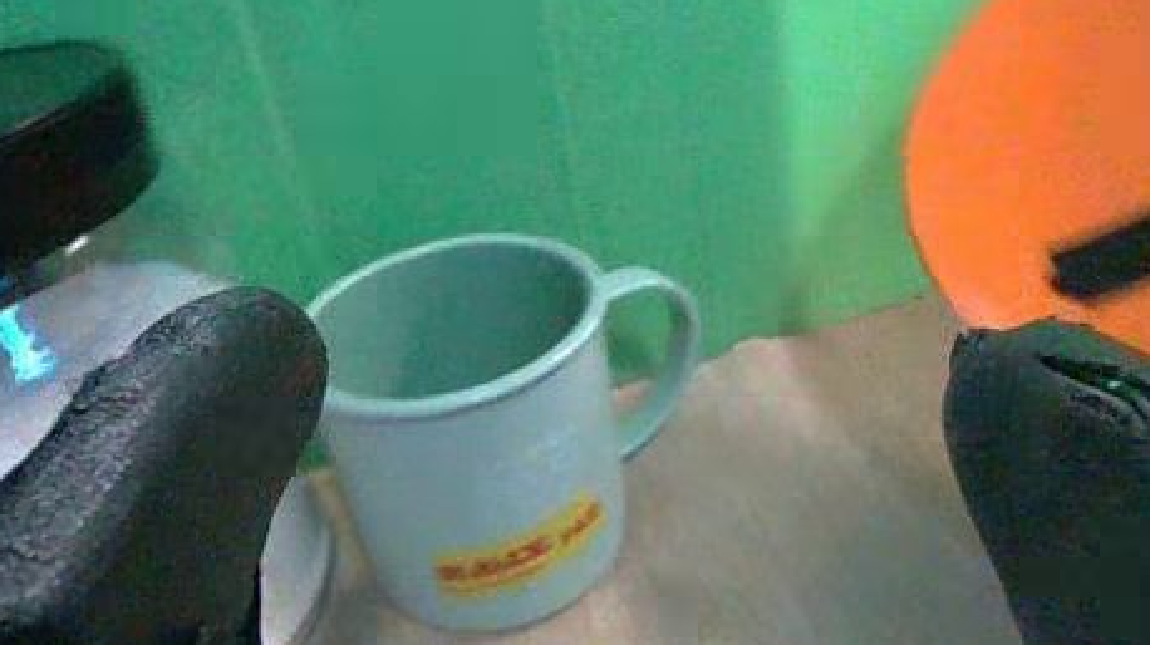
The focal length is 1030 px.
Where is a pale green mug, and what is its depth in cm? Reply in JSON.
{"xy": [490, 430], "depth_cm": 24.2}
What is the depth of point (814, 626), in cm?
26.2
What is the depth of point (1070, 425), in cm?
7.9
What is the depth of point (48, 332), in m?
0.216
